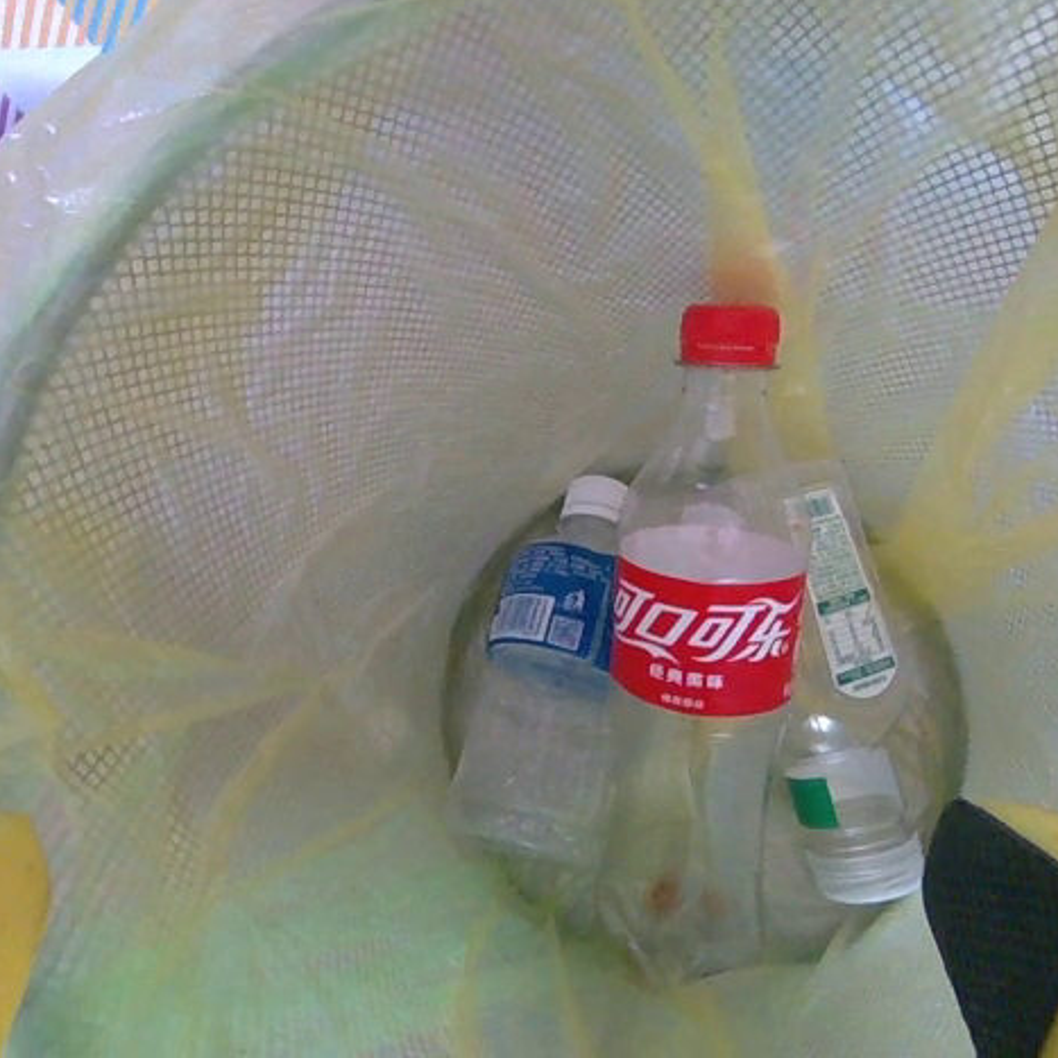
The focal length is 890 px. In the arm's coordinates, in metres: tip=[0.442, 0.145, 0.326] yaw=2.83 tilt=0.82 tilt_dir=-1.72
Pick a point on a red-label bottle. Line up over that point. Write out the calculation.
Red-label bottle: pixel (710, 653)
Where the gripper would land: (614, 843)
Offset right in the picture ≈ 0.037 m
Offset up in the picture ≈ 0.055 m
Picture right, in the arm's axes = (cos(yaw), sin(yaw)) = (cos(2.83), sin(2.83)) = (-0.952, 0.307)
Picture up, in the arm's axes = (-sin(yaw), cos(yaw)) = (-0.307, -0.952)
Move = offset right × picture right + offset up × picture up = 0.037 × (-0.952, 0.307) + 0.055 × (-0.307, -0.952) = (-0.052, -0.041) m
Goal = tip + move = (0.442, 0.145) + (-0.052, -0.041) = (0.390, 0.104) m
Distance to move = √((-0.052)² + (-0.041)²) = 0.066 m
Lined up to begin with (within 0.02 m)? 0.066 ≥ 0.02, so no
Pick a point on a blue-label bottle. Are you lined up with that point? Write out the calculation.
Blue-label bottle: pixel (540, 696)
Where the gripper would land: (614, 843)
Offset right in the picture ≈ -0.025 m
Offset up in the picture ≈ 0.056 m
Picture right, in the arm's axes = (cos(yaw), sin(yaw)) = (cos(2.83), sin(2.83)) = (-0.952, 0.307)
Picture up, in the arm's axes = (-sin(yaw), cos(yaw)) = (-0.307, -0.952)
Move = offset right × picture right + offset up × picture up = -0.025 × (-0.952, 0.307) + 0.056 × (-0.307, -0.952) = (0.007, -0.061) m
Goal = tip + move = (0.442, 0.145) + (0.007, -0.061) = (0.449, 0.084) m
Distance to move = √(0.007² + (-0.061)²) = 0.061 m
Lined up (within 0.02 m)? 0.061 ≥ 0.02, so no
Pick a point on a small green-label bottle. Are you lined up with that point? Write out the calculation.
Small green-label bottle: pixel (846, 789)
Where the gripper would land: (614, 843)
Offset right in the picture ≈ 0.087 m
Offset up in the picture ≈ 0.017 m
Picture right, in the arm's axes = (cos(yaw), sin(yaw)) = (cos(2.83), sin(2.83)) = (-0.952, 0.307)
Picture up, in the arm's axes = (-sin(yaw), cos(yaw)) = (-0.307, -0.952)
Move = offset right × picture right + offset up × picture up = 0.087 × (-0.952, 0.307) + 0.017 × (-0.307, -0.952) = (-0.088, 0.011) m
Goal = tip + move = (0.442, 0.145) + (-0.088, 0.011) = (0.354, 0.156) m
Distance to move = √((-0.088)² + 0.011²) = 0.089 m
Lined up (within 0.02 m)? 0.089 ≥ 0.02, so no
